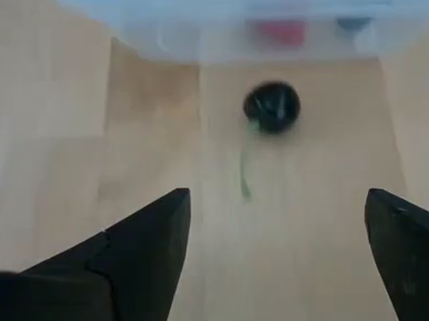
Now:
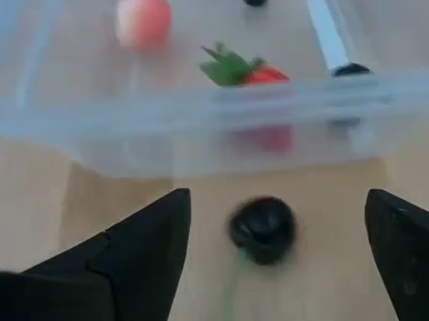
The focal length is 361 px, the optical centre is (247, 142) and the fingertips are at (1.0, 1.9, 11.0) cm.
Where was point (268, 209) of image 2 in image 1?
[280, 93]
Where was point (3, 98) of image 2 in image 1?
out of view
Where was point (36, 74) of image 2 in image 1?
out of view
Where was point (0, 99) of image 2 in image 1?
out of view
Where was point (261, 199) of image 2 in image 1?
[274, 84]
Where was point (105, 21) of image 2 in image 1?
out of view
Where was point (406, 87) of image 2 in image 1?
out of view
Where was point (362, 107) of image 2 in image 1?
[369, 9]
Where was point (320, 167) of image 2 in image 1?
[326, 61]
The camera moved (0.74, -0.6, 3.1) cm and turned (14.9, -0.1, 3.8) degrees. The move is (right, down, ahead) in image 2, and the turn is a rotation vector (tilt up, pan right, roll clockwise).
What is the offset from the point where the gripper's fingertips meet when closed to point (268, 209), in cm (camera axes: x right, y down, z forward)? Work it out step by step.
In image 1: (280, 93)
Lens distortion: small
Corrected for the turn = (280, 93) rotated by (-14.9, 0.1, -3.8) degrees = (280, 185)
Shift in y = 185 - 209 = -24 px
Pixels from centre = 185 - 142 = 43 px
Depth = (focal length * move down - pixels from centre * move ahead) / shift = (361 * (-0.6) - 43 * 3.1) / (-24) = (-216.6 - 133.3) / (-24) = -349.9 / (-24) = 14.6 cm
Right of the camera = (x - centre x) * depth / focal length = (268 - 247) * 14.6 / 361 = 0.8 cm
Down from the camera = (y - centre y) * depth / focal length = (209 - 142) * 14.6 / 361 = 2.7 cm
From the fingertips = (right, down, depth) - fingertips = (0.8, 2.7, 14.6) - (1.0, 1.9, 11.0) = (-0.2, 0.8, 3.6) cm
Would the fingertips close on that exact spot? no
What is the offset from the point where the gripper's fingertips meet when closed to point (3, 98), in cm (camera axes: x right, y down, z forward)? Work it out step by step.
In image 1: out of view, so can't triangulate
Depth by eye ~ 10.8 cm
Right of the camera = (x - centre x) * depth / focal length = (3 - 247) * 10.8 / 361 = -7.3 cm
Down from the camera = (y - centre y) * depth / focal length = (98 - 142) * 10.8 / 361 = -1.3 cm
From the fingertips = (right, down, depth) - fingertips = (-7.3, -1.3, 10.8) - (1.0, 1.9, 11.0) = (-8.3, -3.2, -0.2) cm
Would the fingertips close on that exact spot? no
